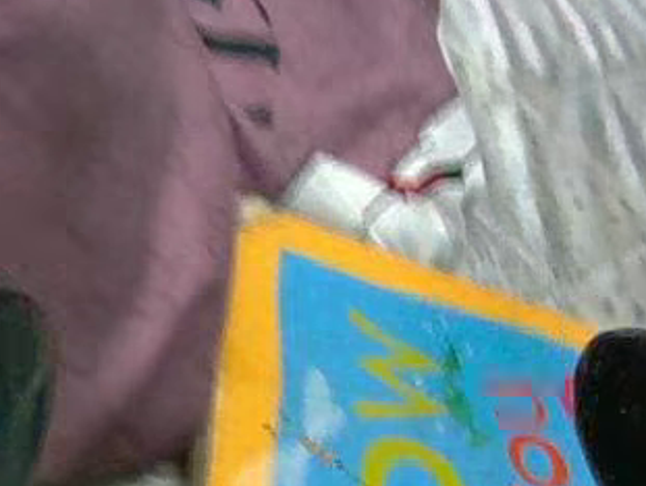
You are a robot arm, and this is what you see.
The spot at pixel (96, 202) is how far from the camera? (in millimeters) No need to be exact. 131 mm, roughly.
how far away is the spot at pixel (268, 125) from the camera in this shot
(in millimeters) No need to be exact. Approximately 259 mm.
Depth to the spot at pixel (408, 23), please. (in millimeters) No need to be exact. Roughly 330 mm.
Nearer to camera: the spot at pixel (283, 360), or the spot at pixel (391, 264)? That would be the spot at pixel (283, 360).
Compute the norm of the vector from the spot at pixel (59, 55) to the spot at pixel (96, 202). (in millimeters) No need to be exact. Estimated: 25 mm.
